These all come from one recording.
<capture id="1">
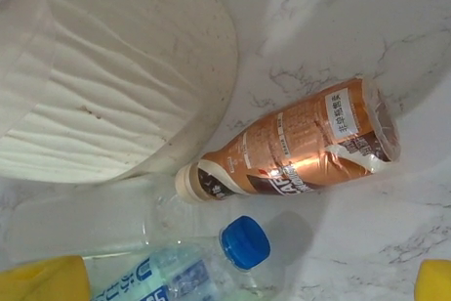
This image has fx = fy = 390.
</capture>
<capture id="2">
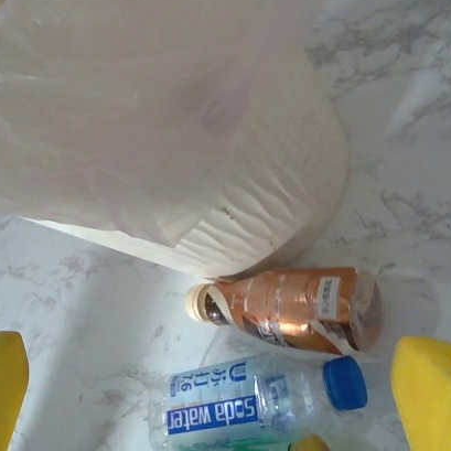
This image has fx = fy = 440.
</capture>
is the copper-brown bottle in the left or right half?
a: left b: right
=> b
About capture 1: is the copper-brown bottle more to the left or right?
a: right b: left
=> a
